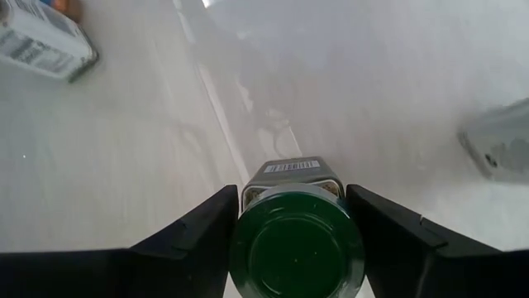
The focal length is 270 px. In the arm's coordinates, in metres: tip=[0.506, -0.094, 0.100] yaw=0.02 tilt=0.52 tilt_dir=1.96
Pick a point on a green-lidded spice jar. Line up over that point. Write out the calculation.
Green-lidded spice jar: at (296, 252)
Where the gripper would land: (295, 195)
Offset right in the picture ≈ 0.003 m
Offset up in the picture ≈ -0.015 m
Picture right, in the arm's axes = (cos(yaw), sin(yaw)) = (cos(0.02), sin(0.02)) = (1.000, 0.020)
Picture up, in the arm's axes = (-sin(yaw), cos(yaw)) = (-0.020, 1.000)
Move = offset right · picture right + offset up · picture up = 0.003 · (1.000, 0.020) + (-0.015) · (-0.020, 1.000) = (0.003, -0.015) m
Goal = tip + move = (0.506, -0.094) + (0.003, -0.015) = (0.509, -0.109) m
Distance to move = √(0.003² + (-0.015)²) = 0.015 m
Lined up already (within 0.02 m)? 0.015 < 0.02, so yes
